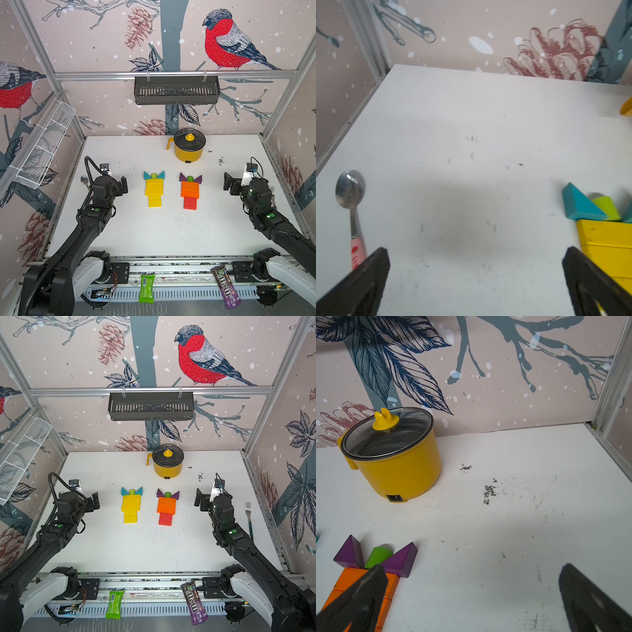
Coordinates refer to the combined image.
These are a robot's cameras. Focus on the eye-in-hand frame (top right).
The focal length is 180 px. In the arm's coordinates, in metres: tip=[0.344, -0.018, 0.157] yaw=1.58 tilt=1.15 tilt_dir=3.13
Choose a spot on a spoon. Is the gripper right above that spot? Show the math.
Spoon: pixel (350, 188)
Spot straight below the gripper: (471, 282)
Offset right in the picture ≈ -0.172 m
Offset up in the picture ≈ 0.102 m
Picture right, in the arm's axes = (cos(yaw), sin(yaw)) = (cos(1.58), sin(1.58)) = (-0.009, 1.000)
Picture up, in the arm's axes = (-sin(yaw), cos(yaw)) = (-1.000, -0.009)
Move = offset right · picture right + offset up · picture up = -0.172 · (-0.009, 1.000) + 0.102 · (-1.000, -0.009) = (-0.100, -0.173) m
Goal = tip + move = (0.344, -0.018) + (-0.100, -0.173) = (0.244, -0.191) m
Length of the move = √((-0.100)² + (-0.173)²) = 0.200 m
Lined up (within 0.02 m)? 0.200 ≥ 0.02, so no
